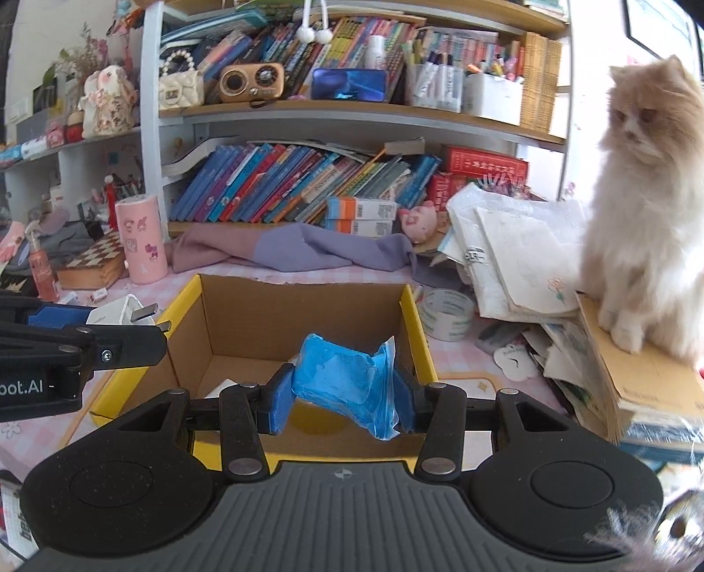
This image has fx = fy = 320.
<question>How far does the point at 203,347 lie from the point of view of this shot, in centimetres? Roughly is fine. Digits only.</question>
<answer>37</answer>
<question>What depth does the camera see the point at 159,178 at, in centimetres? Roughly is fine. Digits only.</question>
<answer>64</answer>
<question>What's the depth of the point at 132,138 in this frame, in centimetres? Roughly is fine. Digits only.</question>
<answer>86</answer>
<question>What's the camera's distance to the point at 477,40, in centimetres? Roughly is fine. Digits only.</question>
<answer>54</answer>
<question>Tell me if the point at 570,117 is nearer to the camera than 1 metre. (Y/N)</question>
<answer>Y.</answer>
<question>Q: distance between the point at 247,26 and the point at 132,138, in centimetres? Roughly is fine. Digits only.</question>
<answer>61</answer>
